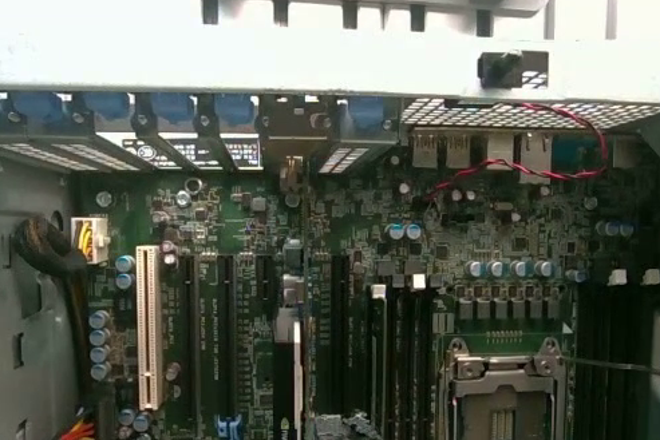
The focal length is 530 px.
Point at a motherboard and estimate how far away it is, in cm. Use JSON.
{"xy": [396, 290], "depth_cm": 28.3}
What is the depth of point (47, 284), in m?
0.24
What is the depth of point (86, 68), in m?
0.13
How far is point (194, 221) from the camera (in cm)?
28.3
